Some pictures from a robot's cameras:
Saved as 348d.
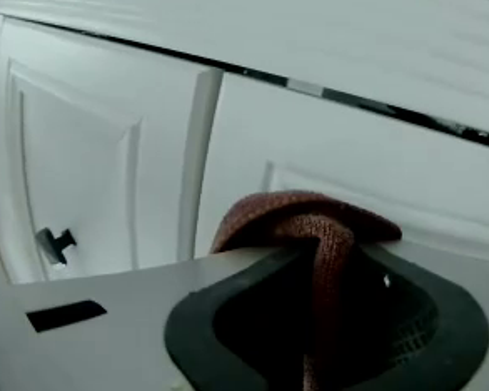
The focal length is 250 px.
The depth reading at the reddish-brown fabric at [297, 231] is 103 mm.
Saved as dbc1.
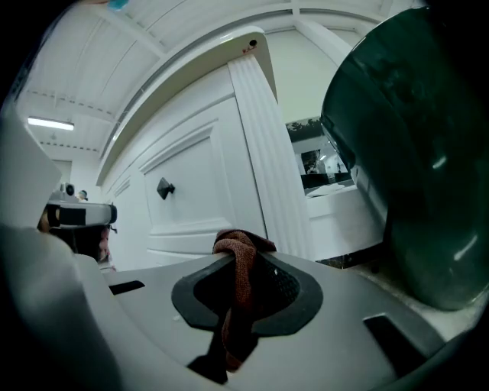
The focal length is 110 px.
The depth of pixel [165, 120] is 190 mm.
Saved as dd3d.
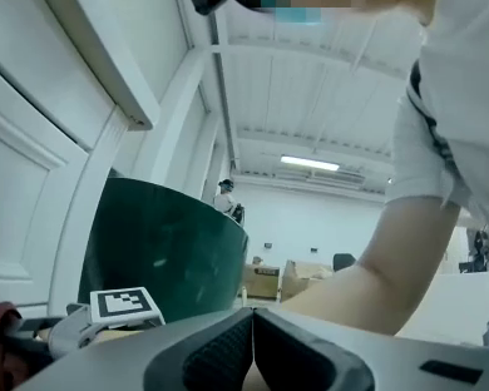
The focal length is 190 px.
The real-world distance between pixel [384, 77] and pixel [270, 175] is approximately 3111 mm.
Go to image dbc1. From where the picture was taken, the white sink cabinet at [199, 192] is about 166 mm away.
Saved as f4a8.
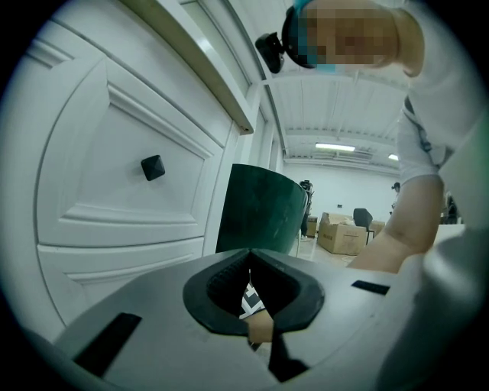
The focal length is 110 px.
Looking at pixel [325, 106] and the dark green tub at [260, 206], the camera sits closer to the dark green tub at [260, 206].
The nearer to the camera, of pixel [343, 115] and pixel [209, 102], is pixel [209, 102].
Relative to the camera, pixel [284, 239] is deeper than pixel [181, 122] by 398 mm.
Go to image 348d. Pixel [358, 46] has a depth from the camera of 71 mm.
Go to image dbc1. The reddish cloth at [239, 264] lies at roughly 86 mm from the camera.
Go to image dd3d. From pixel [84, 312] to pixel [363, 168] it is 4507 mm.
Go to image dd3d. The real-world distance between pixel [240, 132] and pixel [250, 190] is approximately 1491 mm.
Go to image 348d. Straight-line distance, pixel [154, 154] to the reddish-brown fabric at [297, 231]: 77 mm.
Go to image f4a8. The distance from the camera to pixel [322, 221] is 2071 mm.
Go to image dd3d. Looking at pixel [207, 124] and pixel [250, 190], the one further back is pixel [250, 190].
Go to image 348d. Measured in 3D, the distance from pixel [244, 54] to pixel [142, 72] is 56 mm.
